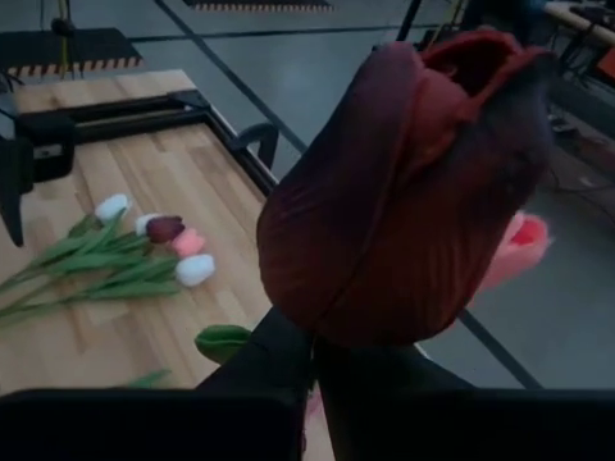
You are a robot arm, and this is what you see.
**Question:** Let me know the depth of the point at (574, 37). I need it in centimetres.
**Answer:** 229.1

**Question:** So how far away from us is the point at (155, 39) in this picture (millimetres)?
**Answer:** 2549

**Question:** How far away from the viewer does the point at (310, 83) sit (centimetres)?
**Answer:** 264.8

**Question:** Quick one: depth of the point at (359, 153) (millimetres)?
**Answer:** 67

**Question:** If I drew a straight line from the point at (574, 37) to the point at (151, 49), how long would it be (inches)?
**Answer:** 92.0

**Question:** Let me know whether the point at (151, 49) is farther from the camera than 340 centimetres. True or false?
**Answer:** false

